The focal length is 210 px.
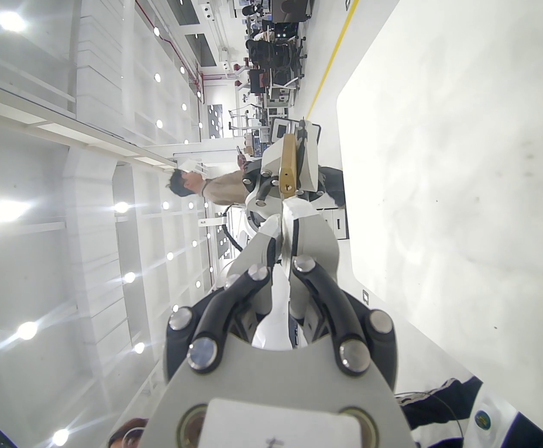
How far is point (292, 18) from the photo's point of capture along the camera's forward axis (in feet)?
10.315

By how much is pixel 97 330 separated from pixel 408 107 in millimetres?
4650

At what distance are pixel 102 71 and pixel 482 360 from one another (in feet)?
16.576

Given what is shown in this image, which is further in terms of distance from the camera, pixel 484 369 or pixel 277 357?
pixel 484 369

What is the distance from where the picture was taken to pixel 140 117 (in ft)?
13.350

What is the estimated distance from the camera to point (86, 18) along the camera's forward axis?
2.672 m

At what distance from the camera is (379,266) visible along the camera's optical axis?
1.638ft

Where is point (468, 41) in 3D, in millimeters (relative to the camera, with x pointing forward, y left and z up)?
(204, -234, 216)

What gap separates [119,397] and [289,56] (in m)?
7.044

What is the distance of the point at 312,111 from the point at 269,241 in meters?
3.906

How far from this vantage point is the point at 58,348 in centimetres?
263.1

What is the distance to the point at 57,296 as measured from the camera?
2688 mm

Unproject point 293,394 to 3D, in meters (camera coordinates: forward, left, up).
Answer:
(0.052, -0.006, -0.044)

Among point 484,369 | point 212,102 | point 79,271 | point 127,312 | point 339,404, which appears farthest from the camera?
point 212,102

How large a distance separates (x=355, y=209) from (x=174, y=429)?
621 millimetres

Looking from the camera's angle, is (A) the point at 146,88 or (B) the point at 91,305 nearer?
(B) the point at 91,305

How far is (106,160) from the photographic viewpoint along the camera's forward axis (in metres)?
3.463

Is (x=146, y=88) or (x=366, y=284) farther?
(x=146, y=88)

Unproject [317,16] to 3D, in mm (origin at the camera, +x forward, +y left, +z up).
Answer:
(2734, -681, 3072)

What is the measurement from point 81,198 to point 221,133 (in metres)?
4.589

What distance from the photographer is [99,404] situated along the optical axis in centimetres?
308.1

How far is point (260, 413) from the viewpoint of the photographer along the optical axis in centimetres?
4.8

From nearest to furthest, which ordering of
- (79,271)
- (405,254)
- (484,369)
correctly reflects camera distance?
1. (484,369)
2. (405,254)
3. (79,271)
